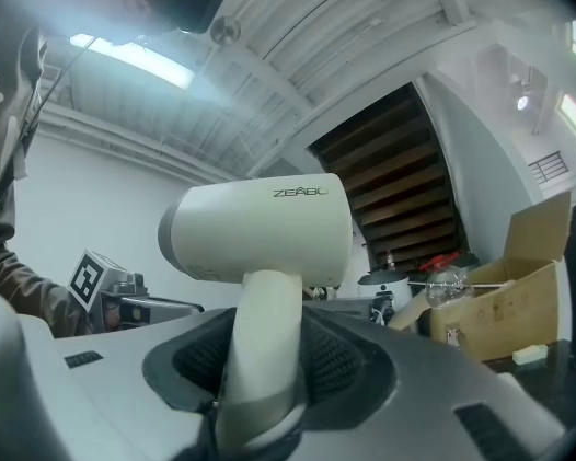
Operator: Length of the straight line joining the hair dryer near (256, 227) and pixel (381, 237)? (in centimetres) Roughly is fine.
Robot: 257 centimetres.
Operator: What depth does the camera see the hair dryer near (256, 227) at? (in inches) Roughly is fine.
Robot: 4 inches.
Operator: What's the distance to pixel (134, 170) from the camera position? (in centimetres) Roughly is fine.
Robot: 150 centimetres.
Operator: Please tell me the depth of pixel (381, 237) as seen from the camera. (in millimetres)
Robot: 2264 millimetres.
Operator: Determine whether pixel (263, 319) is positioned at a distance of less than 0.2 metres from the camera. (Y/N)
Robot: Y.
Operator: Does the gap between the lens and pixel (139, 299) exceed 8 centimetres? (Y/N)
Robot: Y.
